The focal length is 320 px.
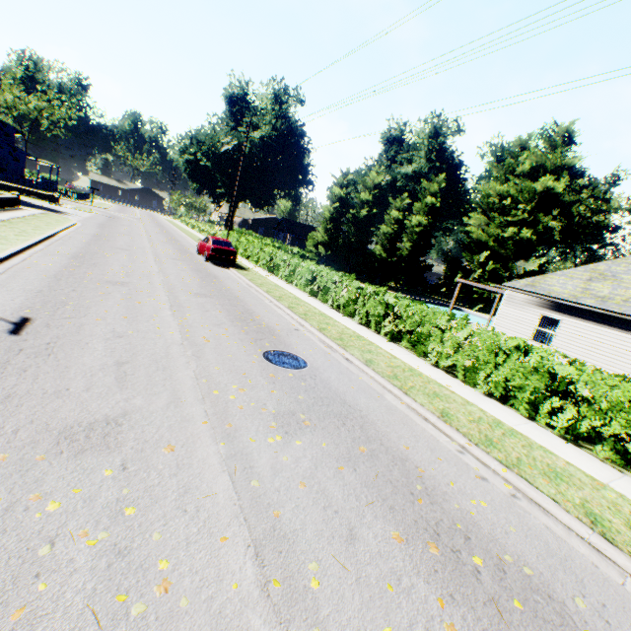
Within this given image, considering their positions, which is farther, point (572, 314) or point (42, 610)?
point (572, 314)

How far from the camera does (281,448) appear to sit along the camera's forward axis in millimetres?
4469

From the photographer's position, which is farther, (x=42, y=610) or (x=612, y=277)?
(x=612, y=277)

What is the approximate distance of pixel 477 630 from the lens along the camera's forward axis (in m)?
2.77

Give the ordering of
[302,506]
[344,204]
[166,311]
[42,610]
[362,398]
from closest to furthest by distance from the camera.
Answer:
[42,610], [302,506], [362,398], [166,311], [344,204]

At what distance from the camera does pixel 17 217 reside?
17375 mm

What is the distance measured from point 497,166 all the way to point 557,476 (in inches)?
1882

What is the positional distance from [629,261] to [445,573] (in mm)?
19748

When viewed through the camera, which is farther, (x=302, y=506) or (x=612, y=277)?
(x=612, y=277)

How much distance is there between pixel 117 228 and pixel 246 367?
2566 cm

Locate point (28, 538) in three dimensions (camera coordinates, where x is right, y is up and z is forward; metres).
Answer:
(-2.32, -1.80, 2.55)

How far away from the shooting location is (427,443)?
569 centimetres

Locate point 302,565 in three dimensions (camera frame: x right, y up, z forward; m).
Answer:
(-0.12, -2.32, 2.92)

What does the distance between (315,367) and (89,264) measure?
9.86 meters

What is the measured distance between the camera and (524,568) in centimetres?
356

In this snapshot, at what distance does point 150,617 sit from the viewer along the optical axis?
227 centimetres

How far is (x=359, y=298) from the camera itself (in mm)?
14203

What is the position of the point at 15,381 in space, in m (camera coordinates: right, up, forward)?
(-4.16, -0.91, 4.37)

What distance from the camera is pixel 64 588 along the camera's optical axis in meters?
2.30

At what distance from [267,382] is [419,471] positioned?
3.15m

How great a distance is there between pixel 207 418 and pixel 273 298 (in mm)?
9891

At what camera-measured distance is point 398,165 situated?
174 ft

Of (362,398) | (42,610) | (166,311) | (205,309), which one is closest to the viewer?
(42,610)
